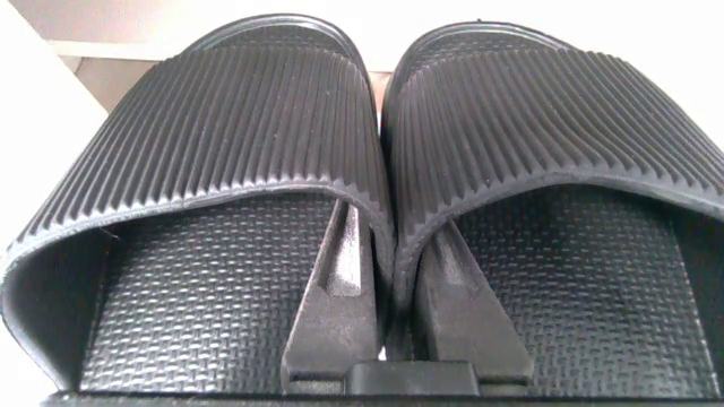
The real-world distance between pixel (291,253) and pixel (209,228) is approximately 3 cm.
The camera's distance to pixel (209,228) comes out to 13 cm.
The camera's distance to pixel (291,253) comes out to 13 cm.
